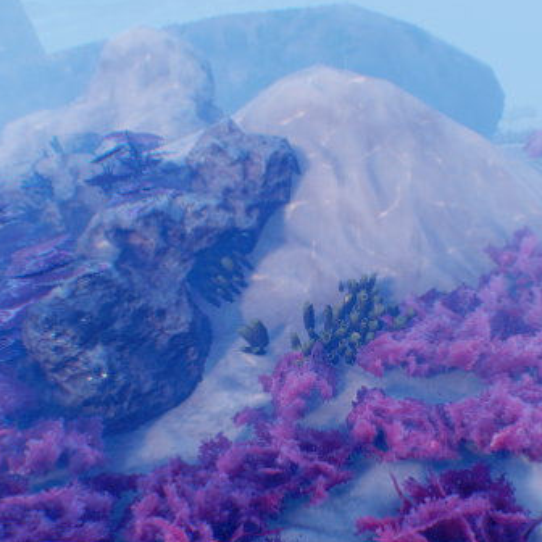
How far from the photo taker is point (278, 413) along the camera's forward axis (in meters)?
6.63

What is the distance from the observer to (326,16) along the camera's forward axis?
2078 centimetres

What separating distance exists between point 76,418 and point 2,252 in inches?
132

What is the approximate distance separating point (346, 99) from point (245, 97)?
11478 millimetres

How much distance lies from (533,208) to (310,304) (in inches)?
219

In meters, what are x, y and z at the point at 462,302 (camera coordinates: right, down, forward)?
(3.16, 0.54, 8.15)

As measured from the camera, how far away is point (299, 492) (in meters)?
5.03

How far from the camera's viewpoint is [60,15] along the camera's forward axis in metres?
53.4

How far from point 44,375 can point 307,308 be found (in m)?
3.65

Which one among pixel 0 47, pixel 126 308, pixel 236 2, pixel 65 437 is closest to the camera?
pixel 65 437

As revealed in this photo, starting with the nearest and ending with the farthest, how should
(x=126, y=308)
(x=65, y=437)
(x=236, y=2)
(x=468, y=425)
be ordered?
(x=468, y=425), (x=65, y=437), (x=126, y=308), (x=236, y=2)

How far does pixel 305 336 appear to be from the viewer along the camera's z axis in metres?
8.19

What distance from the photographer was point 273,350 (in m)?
8.17

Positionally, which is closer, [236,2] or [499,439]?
[499,439]

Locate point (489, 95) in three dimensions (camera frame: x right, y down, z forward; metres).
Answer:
(8.80, -6.82, 20.76)

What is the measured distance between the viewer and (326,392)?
22.5 feet

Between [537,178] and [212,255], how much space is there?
24.4 feet

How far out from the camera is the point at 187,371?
25.9ft

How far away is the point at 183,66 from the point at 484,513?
14210 millimetres

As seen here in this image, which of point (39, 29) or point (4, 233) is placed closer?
point (4, 233)

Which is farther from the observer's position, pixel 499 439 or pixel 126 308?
pixel 126 308

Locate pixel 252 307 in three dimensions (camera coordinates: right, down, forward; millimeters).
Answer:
(-270, 674, 8852)

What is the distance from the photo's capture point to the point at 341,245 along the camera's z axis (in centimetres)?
893
